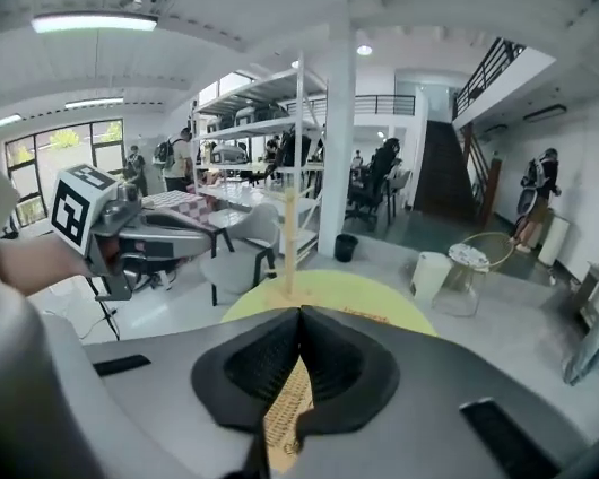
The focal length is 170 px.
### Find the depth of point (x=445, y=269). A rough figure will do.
121 cm

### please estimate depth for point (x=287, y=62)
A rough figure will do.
461 cm

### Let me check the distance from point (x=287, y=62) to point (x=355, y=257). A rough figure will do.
759 cm

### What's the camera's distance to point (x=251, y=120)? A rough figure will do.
160 cm

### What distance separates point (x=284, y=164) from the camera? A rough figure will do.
141 cm

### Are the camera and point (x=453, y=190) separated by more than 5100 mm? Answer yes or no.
No

